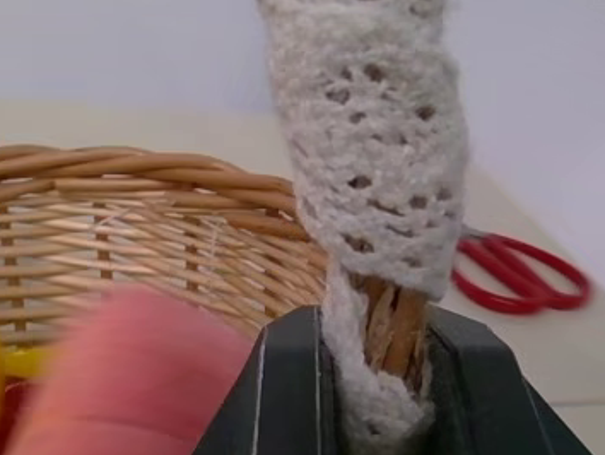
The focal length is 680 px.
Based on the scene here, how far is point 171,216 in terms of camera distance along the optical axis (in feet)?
0.764

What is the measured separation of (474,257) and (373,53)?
0.364m

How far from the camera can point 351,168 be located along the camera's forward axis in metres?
0.066

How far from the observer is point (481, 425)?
62mm

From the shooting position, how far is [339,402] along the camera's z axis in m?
0.068

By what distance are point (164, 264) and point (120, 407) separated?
9.0cm

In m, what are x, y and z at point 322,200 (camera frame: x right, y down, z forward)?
(0.002, -0.002, 0.067)

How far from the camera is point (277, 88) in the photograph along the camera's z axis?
70mm

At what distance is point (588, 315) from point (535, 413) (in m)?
0.349

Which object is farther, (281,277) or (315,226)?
(281,277)

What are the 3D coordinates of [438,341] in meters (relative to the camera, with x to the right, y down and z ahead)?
(0.015, 0.013, 0.074)

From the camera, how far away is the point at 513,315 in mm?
372

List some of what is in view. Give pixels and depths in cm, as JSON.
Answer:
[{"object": "peach", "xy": [108, 442], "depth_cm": 13.8}]

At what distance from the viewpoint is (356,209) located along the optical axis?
0.065 metres

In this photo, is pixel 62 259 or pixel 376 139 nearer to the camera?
pixel 376 139

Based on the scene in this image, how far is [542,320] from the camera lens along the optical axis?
372mm
